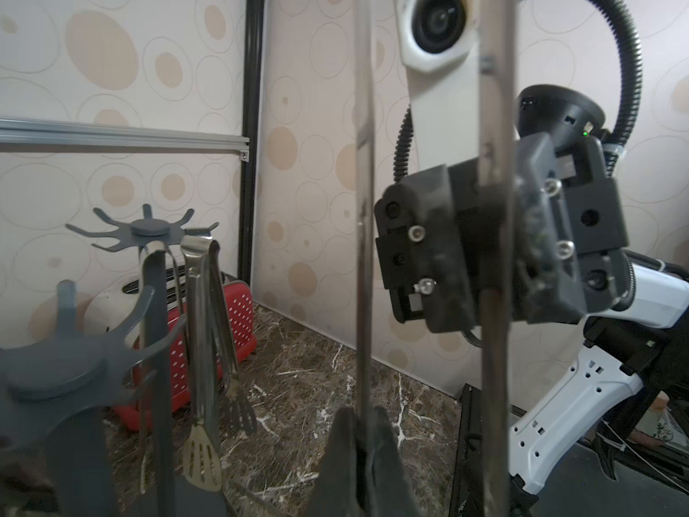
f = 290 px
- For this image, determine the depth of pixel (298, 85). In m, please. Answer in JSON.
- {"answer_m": 0.735}
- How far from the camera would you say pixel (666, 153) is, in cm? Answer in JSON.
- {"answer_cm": 46.4}
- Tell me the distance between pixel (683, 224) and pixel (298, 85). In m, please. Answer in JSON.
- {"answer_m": 0.835}
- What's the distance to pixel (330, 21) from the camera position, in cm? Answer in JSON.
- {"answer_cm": 66.0}
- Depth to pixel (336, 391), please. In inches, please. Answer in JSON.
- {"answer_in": 25.4}
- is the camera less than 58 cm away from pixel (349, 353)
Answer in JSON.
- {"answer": false}
